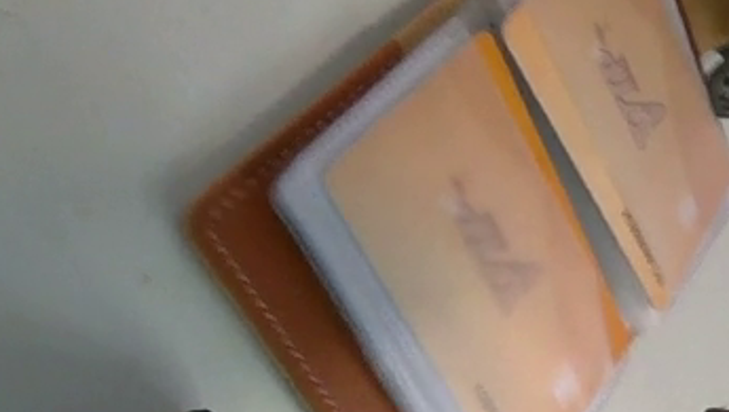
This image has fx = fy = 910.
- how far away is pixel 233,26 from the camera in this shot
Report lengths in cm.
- 16.2 cm
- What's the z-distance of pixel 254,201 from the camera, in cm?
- 15.8 cm
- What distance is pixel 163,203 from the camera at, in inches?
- 6.0 in
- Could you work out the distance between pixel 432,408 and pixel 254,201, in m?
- 0.053 m
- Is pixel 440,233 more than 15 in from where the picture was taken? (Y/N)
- N
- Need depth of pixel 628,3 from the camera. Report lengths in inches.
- 8.5 in
